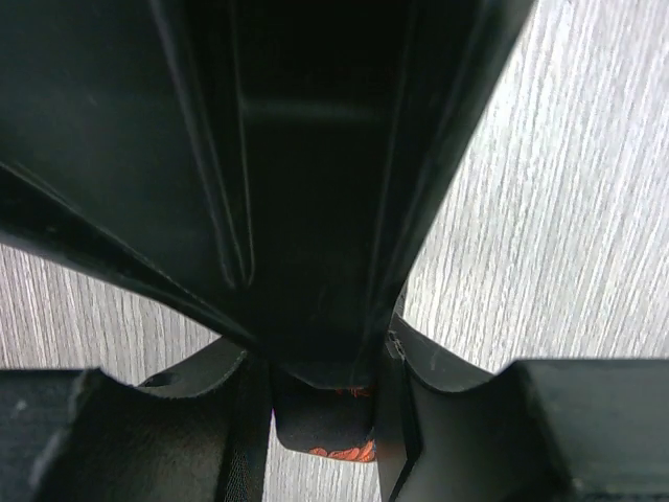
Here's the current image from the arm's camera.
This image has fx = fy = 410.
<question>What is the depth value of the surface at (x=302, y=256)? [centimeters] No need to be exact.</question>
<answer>6</answer>
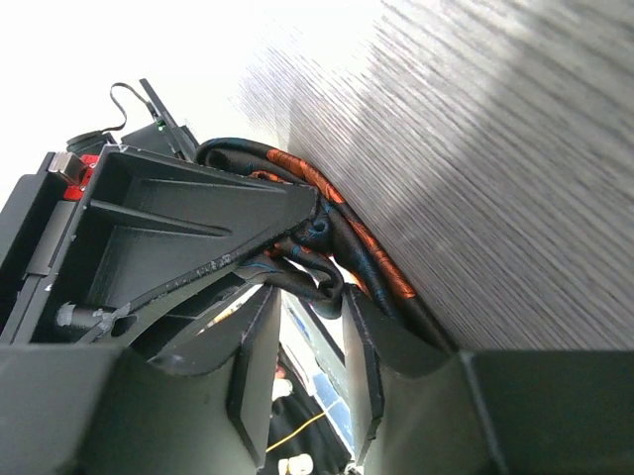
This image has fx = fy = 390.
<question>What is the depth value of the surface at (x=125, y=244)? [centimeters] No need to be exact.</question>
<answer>14</answer>
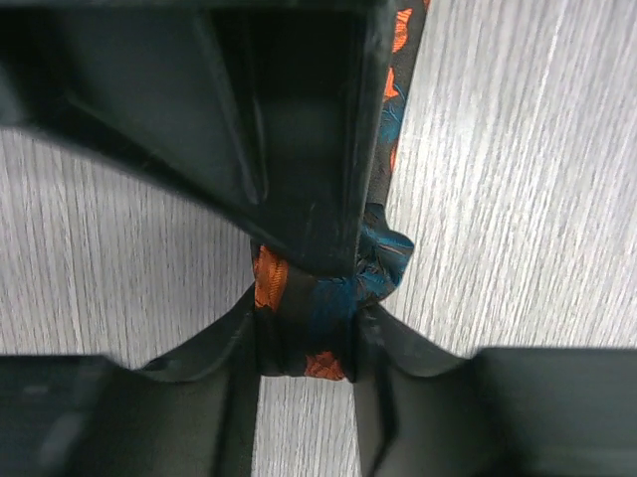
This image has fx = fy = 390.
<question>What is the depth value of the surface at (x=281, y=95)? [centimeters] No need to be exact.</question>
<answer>7</answer>
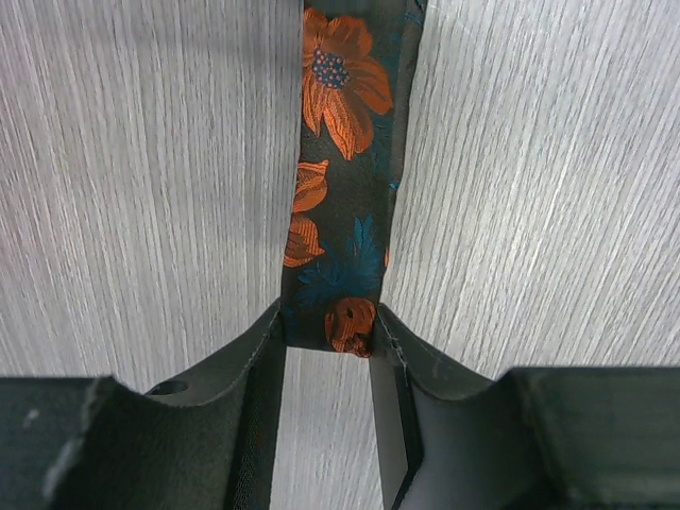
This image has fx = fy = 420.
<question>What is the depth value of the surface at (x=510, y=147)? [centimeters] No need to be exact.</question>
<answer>16</answer>
